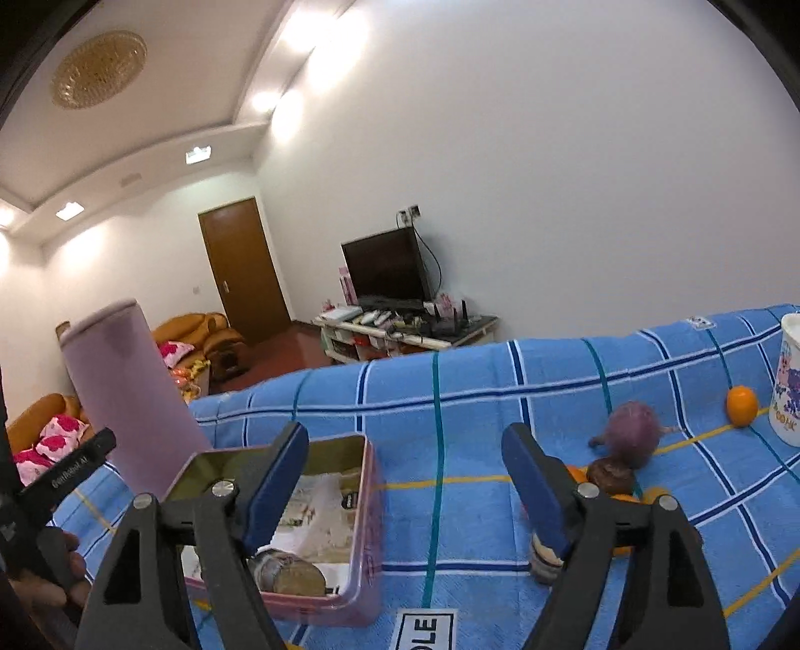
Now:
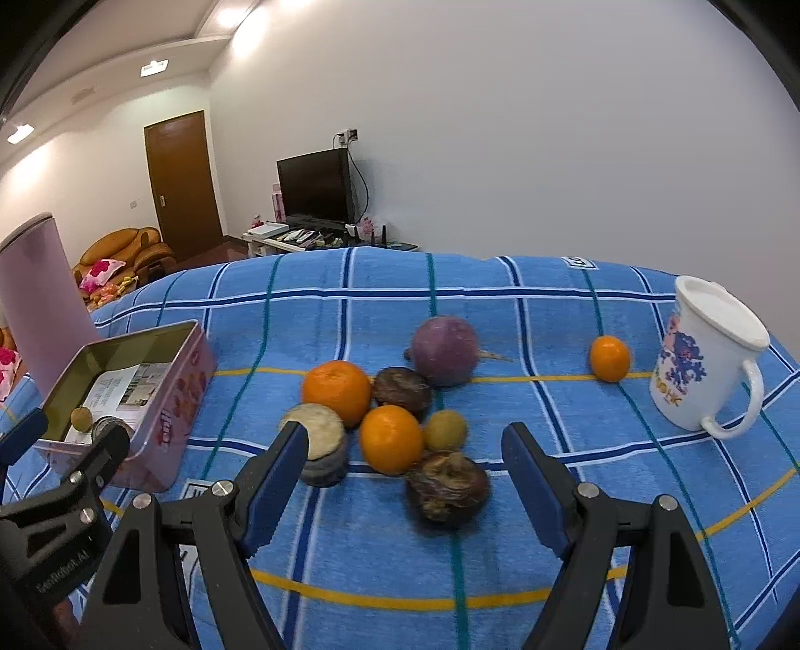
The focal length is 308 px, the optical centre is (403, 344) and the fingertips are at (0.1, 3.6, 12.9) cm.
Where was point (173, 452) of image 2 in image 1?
[375, 584]
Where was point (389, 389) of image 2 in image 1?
[606, 480]
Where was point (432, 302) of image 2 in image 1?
[605, 389]
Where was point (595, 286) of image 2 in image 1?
[718, 343]
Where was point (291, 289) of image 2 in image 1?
[461, 391]
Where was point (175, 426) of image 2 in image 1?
[374, 556]
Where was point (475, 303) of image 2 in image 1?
[640, 383]
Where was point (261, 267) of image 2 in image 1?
[414, 369]
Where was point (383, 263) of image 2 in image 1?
[552, 356]
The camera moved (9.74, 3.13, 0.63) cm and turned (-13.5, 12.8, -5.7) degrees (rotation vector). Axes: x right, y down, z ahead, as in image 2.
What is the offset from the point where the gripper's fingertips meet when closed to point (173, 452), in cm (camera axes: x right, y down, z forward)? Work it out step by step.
Same point in image 1: (375, 584)
Lens distortion: too large to triangulate
Depth ≈ 16.3 cm
Right of the camera ≈ -16.3 cm
Down from the camera ≈ 7.7 cm
From the fingertips = (right, down, depth) - fingertips = (-16.3, 7.7, 16.3) - (0.1, 3.6, 12.9) = (-16.4, 4.1, 3.4) cm
Would the fingertips close on that exact spot? no
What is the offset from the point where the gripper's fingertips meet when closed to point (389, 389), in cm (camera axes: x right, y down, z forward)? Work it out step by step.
Same point in image 1: (606, 480)
Lens distortion: too large to triangulate
Depth ≈ 19.5 cm
Right of the camera = (x - centre x) · depth / focal length = (389 - 403) · 19.5 / 308 = -0.9 cm
Down from the camera = (y - centre y) · depth / focal length = (389 - 344) · 19.5 / 308 = 2.8 cm
From the fingertips = (right, down, depth) - fingertips = (-0.9, 2.8, 19.5) - (0.1, 3.6, 12.9) = (-1.0, -0.8, 6.6) cm
Would the fingertips close on that exact spot? no
